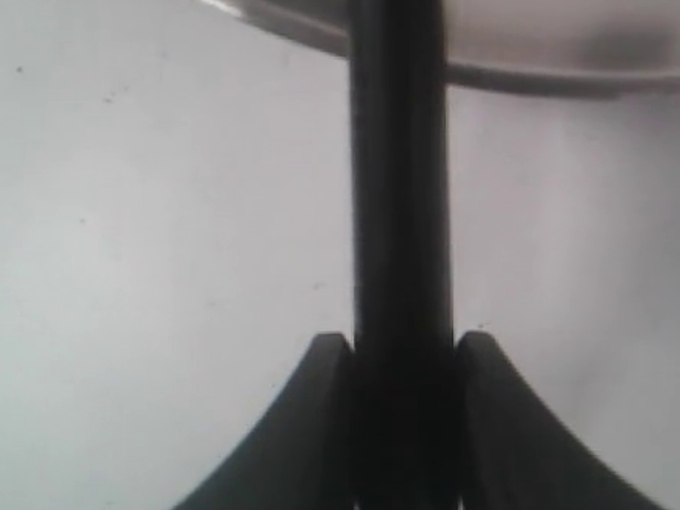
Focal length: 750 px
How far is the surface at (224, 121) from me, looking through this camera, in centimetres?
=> Around 13.2 cm
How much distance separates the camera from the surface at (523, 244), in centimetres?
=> Around 13.0 cm
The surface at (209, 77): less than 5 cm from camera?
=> No
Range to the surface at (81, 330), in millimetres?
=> Around 160 mm
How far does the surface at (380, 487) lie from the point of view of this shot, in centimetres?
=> Around 7.9 cm
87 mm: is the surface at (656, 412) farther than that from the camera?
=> Yes
